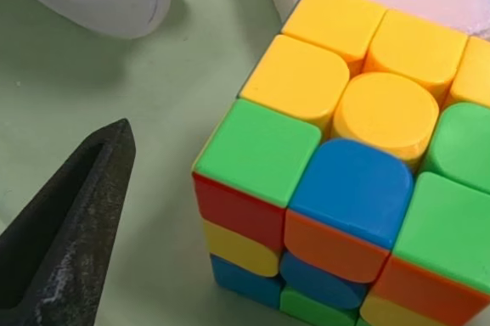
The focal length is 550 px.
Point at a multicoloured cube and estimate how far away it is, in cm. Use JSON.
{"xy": [360, 168], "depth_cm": 9.6}
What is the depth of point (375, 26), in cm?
11.6
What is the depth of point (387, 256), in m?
0.09
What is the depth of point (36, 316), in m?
0.07
